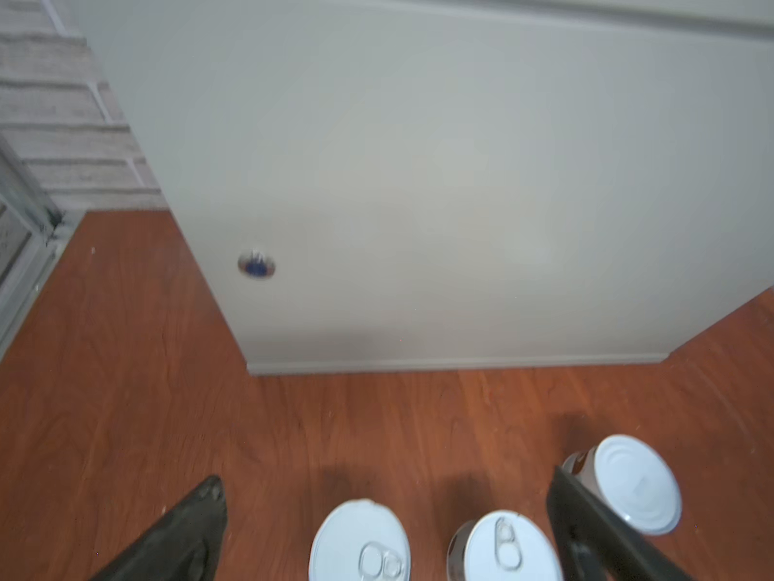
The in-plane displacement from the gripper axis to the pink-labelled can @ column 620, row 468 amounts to 21.7 centimetres to the right and 17.4 centimetres down.
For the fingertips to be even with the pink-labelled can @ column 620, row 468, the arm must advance 14.0 centimetres.
